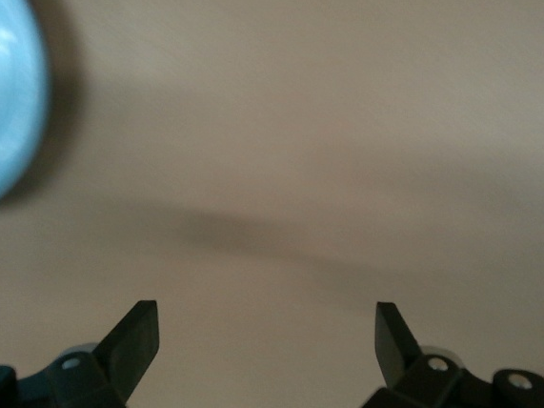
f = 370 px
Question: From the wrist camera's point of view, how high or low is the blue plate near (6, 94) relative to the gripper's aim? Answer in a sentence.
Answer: Moving 4.4 inches up aligns it.

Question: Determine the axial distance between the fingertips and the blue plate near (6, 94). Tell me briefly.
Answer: About 3.2 inches.

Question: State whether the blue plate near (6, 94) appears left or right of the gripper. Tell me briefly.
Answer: The blue plate near (6, 94)? left.

